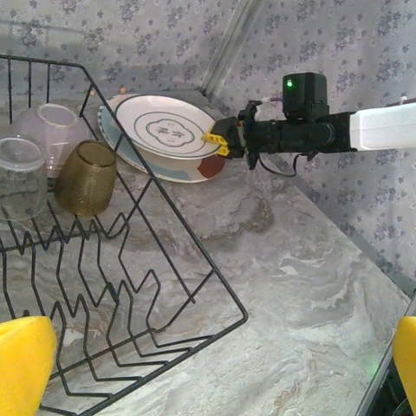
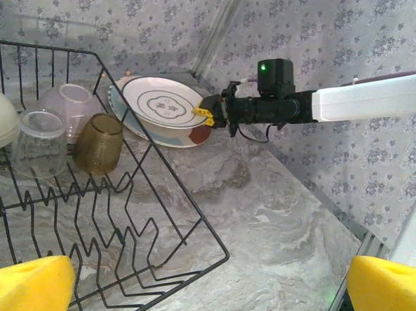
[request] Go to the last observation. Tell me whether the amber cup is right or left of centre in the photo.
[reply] left
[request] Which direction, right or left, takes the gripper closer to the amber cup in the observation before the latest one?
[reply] left
